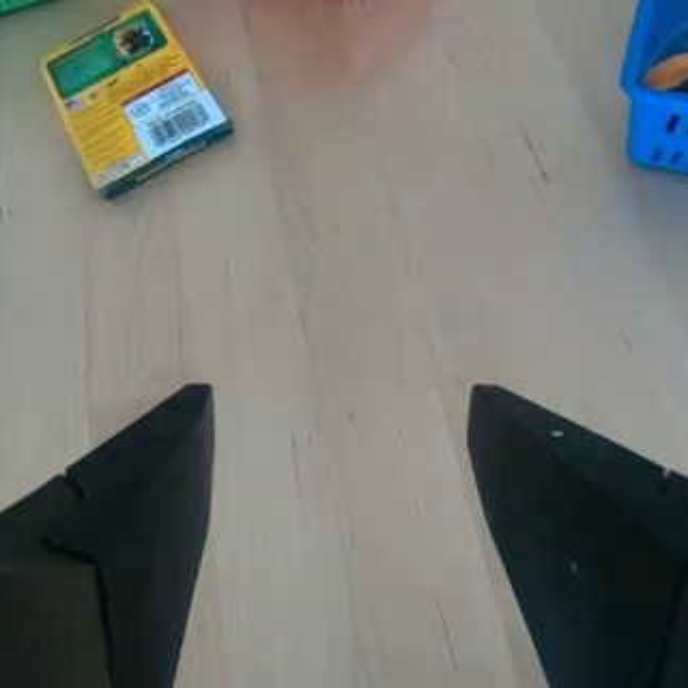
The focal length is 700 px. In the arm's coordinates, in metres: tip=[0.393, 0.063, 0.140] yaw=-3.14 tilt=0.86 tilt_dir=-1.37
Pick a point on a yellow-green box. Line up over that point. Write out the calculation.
Yellow-green box: at (134, 97)
Going straight down, the gripper lands at: (415, 546)
Offset right in the image ≈ -0.122 m
Offset up in the image ≈ 0.215 m
Image right, in the arm's axes = (cos(yaw), sin(yaw)) = (cos(-3.14), sin(-3.14)) = (-1.000, -0.002)
Image up, in the arm's axes = (-sin(yaw), cos(yaw)) = (0.002, -1.000)
Move = offset right * image right + offset up * image up = -0.122 * (-1.000, -0.002) + 0.215 * (0.002, -1.000) = (0.122, -0.215) m
Goal = tip + move = (0.393, 0.063) + (0.122, -0.215) = (0.515, -0.152) m
Length of the move = sqrt(0.122^2 + (-0.215)^2) = 0.247 m
Already lined up (within 0.02 m)? 0.247 >= 0.02, so no
